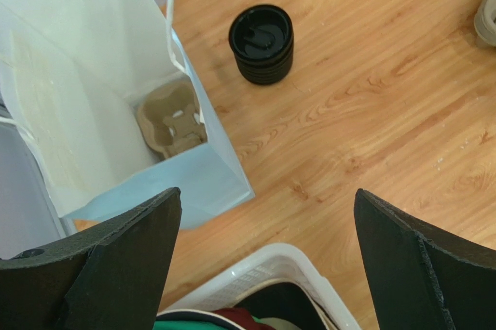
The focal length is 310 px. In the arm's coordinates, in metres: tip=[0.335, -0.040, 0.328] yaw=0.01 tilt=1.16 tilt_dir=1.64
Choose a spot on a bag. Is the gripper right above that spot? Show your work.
Bag: pixel (89, 53)
Where the gripper would land: (296, 233)
Gap right in the image ≈ -0.235 m
Gap up in the image ≈ 0.198 m
Image right, in the arm's axes = (cos(yaw), sin(yaw)) = (cos(0.01), sin(0.01)) = (1.000, 0.010)
Image up, in the arm's axes = (-sin(yaw), cos(yaw)) = (-0.010, 1.000)
Move = gap right * image right + gap up * image up = -0.235 * (1.000, 0.010) + 0.198 * (-0.010, 1.000) = (-0.237, 0.196) m
New position = tip + move = (0.335, -0.040) + (-0.237, 0.196) = (0.098, 0.156) m
Length of the move = sqrt((-0.237)^2 + 0.196^2) = 0.308 m
Lined up (within 0.02 m)? 0.308 >= 0.02, so no
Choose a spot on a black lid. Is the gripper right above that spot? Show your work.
Black lid: pixel (261, 37)
Where the gripper would land: (296, 233)
Gap right in the image ≈ -0.042 m
Gap up in the image ≈ 0.264 m
Image right, in the arm's axes = (cos(yaw), sin(yaw)) = (cos(0.01), sin(0.01)) = (1.000, 0.010)
Image up, in the arm's axes = (-sin(yaw), cos(yaw)) = (-0.010, 1.000)
Move = gap right * image right + gap up * image up = -0.042 * (1.000, 0.010) + 0.264 * (-0.010, 1.000) = (-0.045, 0.264) m
New position = tip + move = (0.335, -0.040) + (-0.045, 0.264) = (0.290, 0.224) m
Length of the move = sqrt((-0.045)^2 + 0.264^2) = 0.268 m
Lined up (within 0.02 m)? 0.268 >= 0.02, so no
